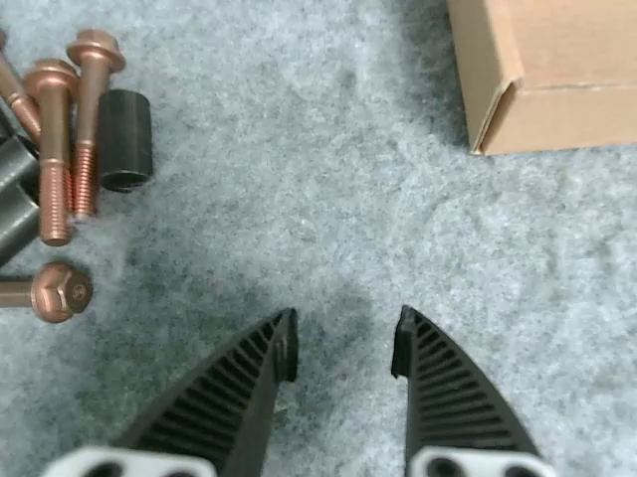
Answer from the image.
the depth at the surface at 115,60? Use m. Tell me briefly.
Maybe 0.174 m.
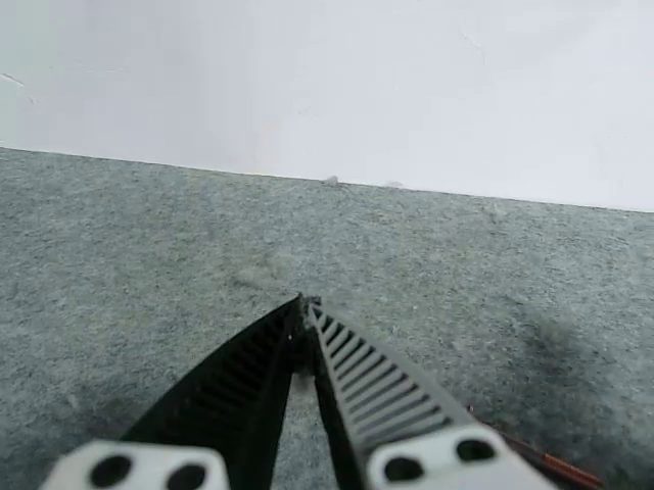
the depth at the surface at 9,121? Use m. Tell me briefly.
Maybe 0.460 m.
